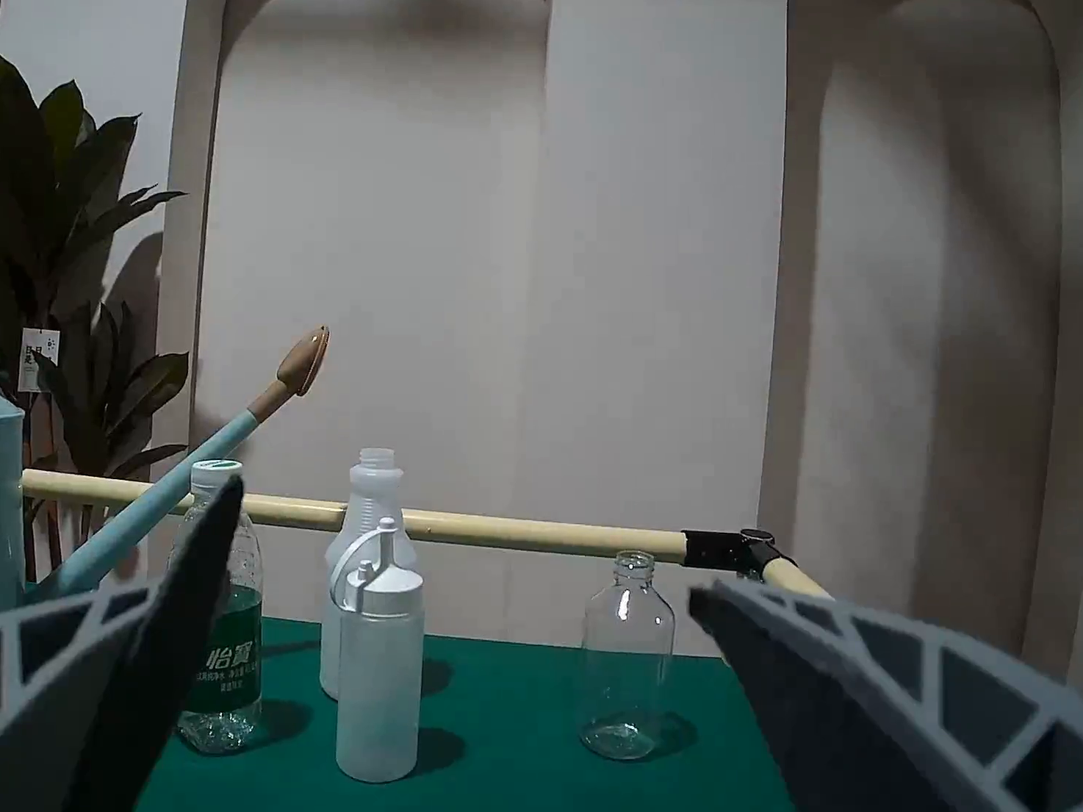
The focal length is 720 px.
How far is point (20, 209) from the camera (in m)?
1.260
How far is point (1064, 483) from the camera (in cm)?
149.4
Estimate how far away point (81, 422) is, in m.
1.420
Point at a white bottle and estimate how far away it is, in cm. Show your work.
Location: (384, 622)
Edges: (375, 530), (382, 782)
Apparent size = sqrt((382 - 375)^2 + (782 - 530)^2) = 252 px
True size: about 15.5 cm
Distance from the camera = focal length * true size / apparent size = 720 * 15.5 / 252 = 44.3 cm
